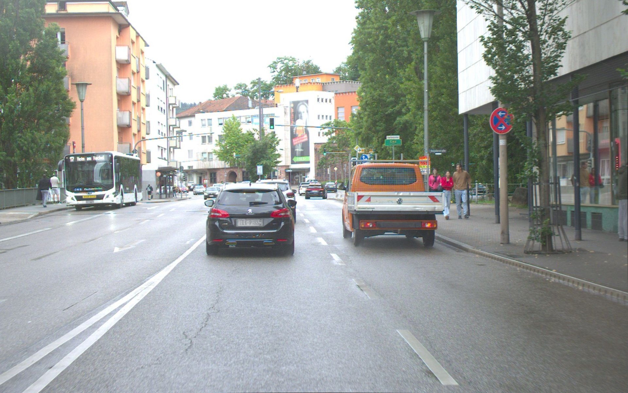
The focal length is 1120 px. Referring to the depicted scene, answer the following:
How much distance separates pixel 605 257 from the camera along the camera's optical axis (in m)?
20.4

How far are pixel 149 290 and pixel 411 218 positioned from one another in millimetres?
11606

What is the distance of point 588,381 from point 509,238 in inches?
745

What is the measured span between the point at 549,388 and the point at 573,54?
17.7 meters

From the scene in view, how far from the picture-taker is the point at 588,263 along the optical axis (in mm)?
19258

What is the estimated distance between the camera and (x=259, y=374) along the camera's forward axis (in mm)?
9001

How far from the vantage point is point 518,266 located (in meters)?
20.4

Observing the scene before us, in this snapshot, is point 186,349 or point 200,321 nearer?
point 186,349

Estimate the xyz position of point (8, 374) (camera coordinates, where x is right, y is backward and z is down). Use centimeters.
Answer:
(-246, -909, 146)

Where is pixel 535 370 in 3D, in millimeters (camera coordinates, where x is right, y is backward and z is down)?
(1850, -9280, 1465)

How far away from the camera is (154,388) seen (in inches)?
334

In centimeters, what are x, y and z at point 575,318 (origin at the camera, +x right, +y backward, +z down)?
(299, -1272, 141)

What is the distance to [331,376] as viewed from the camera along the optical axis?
902 centimetres

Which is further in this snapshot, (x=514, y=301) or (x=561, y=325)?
(x=514, y=301)

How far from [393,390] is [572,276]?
30.3 ft

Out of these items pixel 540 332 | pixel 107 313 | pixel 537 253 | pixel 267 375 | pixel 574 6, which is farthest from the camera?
pixel 574 6

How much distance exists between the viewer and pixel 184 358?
9876 millimetres

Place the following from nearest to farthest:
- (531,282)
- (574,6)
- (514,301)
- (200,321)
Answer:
(200,321)
(514,301)
(531,282)
(574,6)

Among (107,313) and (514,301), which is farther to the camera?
(514,301)

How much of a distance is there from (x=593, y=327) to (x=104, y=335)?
5.07 meters

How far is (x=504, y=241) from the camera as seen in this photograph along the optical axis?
85.9 feet

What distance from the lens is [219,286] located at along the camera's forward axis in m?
16.3

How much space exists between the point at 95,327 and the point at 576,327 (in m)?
5.11
